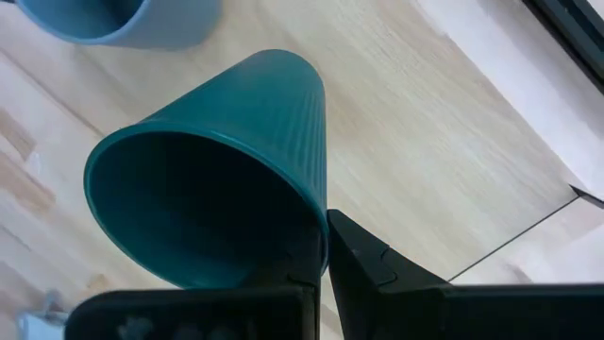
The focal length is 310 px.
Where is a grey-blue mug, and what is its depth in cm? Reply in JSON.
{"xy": [142, 24], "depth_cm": 15.5}
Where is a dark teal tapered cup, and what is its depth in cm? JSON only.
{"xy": [204, 178], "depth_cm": 15.7}
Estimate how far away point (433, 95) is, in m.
0.219
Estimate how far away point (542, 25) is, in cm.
23.3
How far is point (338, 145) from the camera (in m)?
0.240
